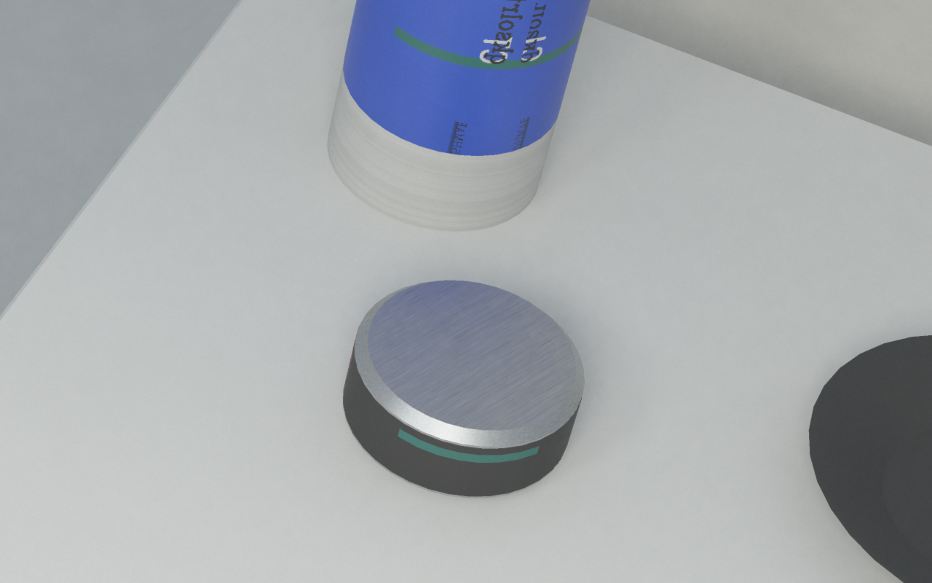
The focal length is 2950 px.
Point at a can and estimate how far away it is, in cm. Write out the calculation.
Pixel: (462, 388)
Endpoints: (350, 360), (575, 417)
Span in the image = √((575 − 350)² + (417 − 360)²) = 232 px
Actual span ≈ 8.3 cm
Distance from the camera = focal length × actual span / span in the image = 2950 × 8.3 / 232 = 105.5 cm
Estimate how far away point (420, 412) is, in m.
1.039
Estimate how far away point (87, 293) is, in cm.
110.1
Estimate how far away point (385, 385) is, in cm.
104.6
